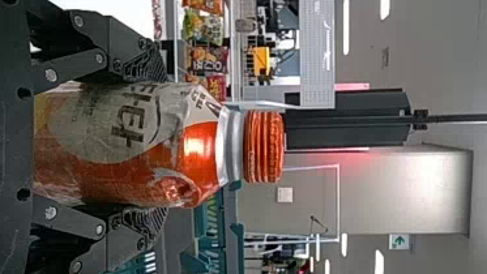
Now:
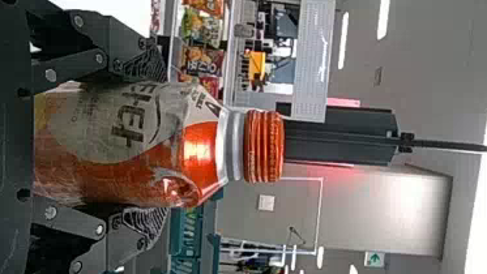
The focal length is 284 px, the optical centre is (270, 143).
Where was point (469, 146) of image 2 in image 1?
[486, 117]
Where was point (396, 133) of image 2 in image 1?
[409, 111]
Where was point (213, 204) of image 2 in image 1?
[232, 194]
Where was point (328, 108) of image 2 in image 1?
[337, 94]
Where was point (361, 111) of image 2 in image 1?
[370, 93]
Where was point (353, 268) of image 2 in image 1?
[378, 252]
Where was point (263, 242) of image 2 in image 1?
[285, 233]
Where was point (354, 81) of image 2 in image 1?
[361, 64]
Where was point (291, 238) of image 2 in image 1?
[313, 227]
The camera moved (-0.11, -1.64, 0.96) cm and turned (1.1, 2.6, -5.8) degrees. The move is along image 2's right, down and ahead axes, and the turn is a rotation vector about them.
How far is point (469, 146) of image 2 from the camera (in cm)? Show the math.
Match in image 1: (486, 117)
Lens distortion: small
Without the rotation = (486, 117) rotated by (-1.1, -2.6, 5.8) degrees = (467, 144)
Shift in x = 467 − 469 = -2 px, too small to triangulate
Estimated depth ≈ 156.7 cm
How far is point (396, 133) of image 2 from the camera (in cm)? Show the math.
Match in image 1: (409, 111)
Lens distortion: small
Without the rotation = (409, 111) rotated by (-1.1, -2.6, 5.8) degrees = (395, 130)
Shift in y = 130 − 133 = -3 px, too small to triangulate
Estimated depth ≈ 160.2 cm
